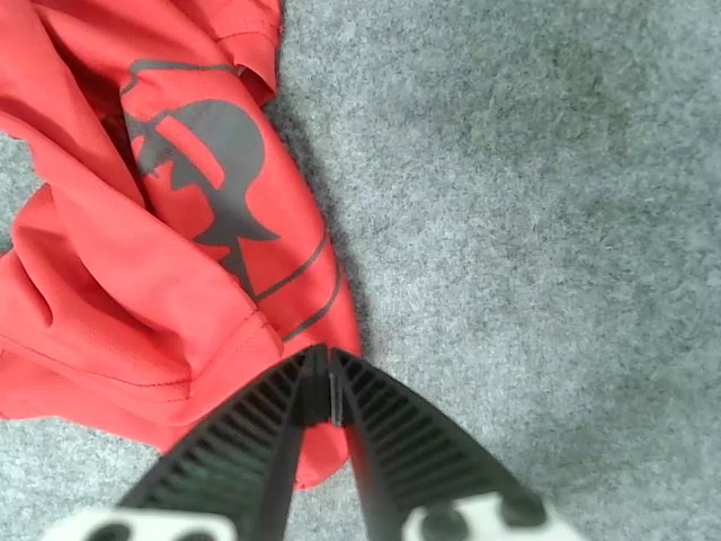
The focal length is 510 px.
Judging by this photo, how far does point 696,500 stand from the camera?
25.3 cm

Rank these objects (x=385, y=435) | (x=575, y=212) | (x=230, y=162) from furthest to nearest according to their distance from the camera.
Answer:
(x=575, y=212)
(x=230, y=162)
(x=385, y=435)

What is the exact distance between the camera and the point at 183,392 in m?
0.20

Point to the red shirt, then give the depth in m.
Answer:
(134, 258), 0.187 m

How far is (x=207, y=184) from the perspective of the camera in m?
0.20

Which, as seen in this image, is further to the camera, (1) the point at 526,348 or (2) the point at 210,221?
(1) the point at 526,348

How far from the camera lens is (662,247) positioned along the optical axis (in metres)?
0.22

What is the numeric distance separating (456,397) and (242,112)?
160mm

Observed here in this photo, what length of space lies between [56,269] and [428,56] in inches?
6.54

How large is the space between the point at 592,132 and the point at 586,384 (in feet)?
0.38

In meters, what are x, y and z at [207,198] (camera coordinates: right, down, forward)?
(-0.059, -0.028, 0.198)

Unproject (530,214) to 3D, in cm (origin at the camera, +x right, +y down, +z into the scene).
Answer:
(7.5, -2.5, 22.3)

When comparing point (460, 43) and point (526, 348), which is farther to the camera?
point (526, 348)

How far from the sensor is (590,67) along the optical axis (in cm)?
20.7

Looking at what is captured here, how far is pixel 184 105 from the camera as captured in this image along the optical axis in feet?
0.60

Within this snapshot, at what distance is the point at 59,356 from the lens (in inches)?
7.67

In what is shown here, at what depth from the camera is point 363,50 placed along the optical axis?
20.9 cm

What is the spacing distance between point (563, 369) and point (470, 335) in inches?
1.85
